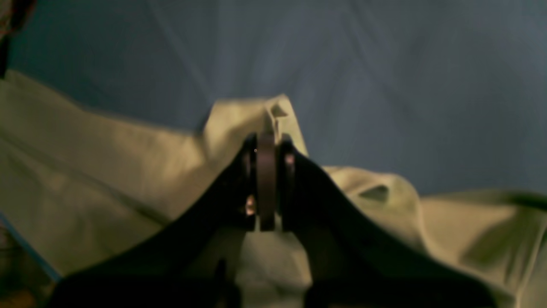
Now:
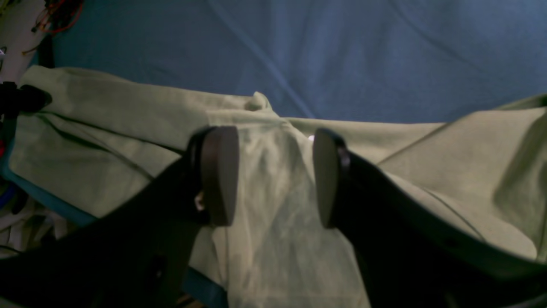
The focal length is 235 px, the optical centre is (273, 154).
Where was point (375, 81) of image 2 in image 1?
[317, 134]
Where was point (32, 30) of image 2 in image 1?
out of view
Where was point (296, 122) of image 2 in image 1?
hidden
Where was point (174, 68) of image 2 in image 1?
[106, 87]
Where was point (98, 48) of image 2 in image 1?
[28, 49]
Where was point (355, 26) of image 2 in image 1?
[301, 57]
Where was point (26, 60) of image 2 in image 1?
out of view
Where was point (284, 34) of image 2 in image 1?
[223, 58]
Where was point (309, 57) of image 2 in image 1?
[248, 92]
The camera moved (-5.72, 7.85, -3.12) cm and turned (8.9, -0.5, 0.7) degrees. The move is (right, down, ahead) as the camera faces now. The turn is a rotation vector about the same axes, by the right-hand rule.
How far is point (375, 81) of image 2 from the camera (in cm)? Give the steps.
Match in image 1: (317, 134)
Lens distortion: small
Corrected for the turn = (317, 134) rotated by (-8.9, 0.5, -0.7) degrees = (319, 170)
Shift in y = 170 - 81 = 89 px
Pixels from centre = 170 - 154 = 16 px
Depth = (focal length × move down - pixels from centre × move ahead) / shift = (235 × 7.85 - 16 × (-3.12)) / 89 = (1844.75 - (-49.92)) / 89 = 1894.67 / 89 = 21.3 cm
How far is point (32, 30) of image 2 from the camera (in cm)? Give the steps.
Match in image 1: out of view, so can't triangulate
Estimated depth ≈ 45.7 cm
